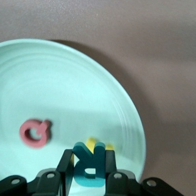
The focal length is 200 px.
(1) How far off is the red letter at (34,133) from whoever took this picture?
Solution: approximately 8.5 inches
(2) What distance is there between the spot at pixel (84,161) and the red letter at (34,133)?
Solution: approximately 3.3 inches
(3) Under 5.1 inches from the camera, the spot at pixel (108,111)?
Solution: nope
